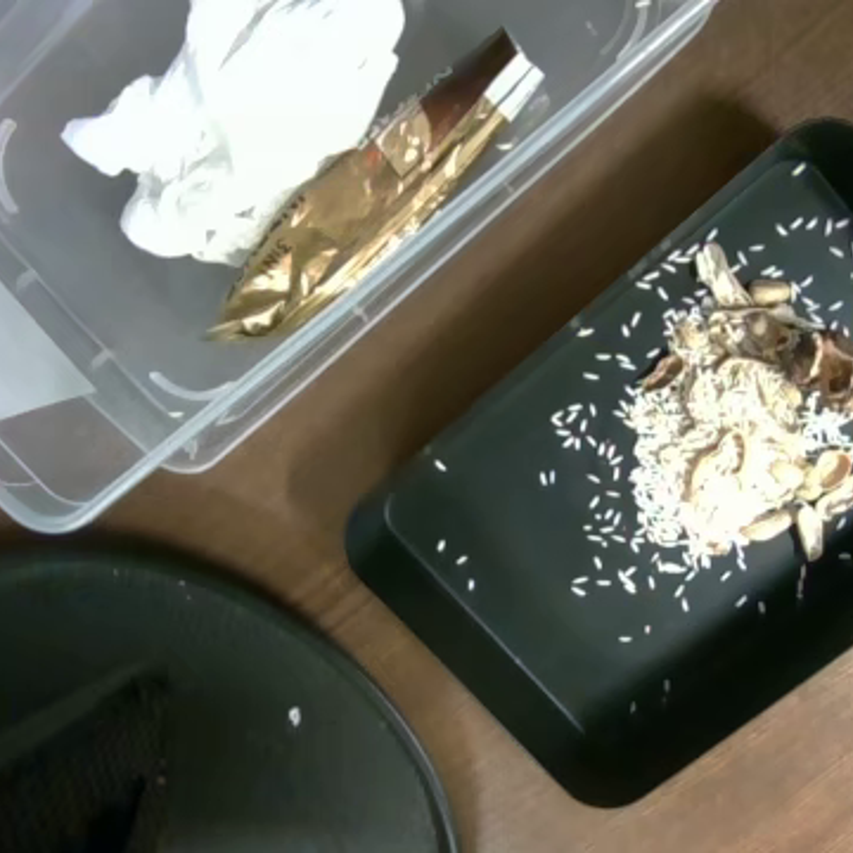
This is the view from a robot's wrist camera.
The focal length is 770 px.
Prompt: How far do I need to slide sideways to line up with the black tray located at (x=619, y=676)? Give it in m. Format: JSON Positive means right.
Response: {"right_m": 0.038}

Prompt: If the hand keeps moving straight where it points, how far until the fingertips are level with the black tray located at (x=619, y=676)? Give it in m. Format: JSON
Response: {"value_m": 0.224}

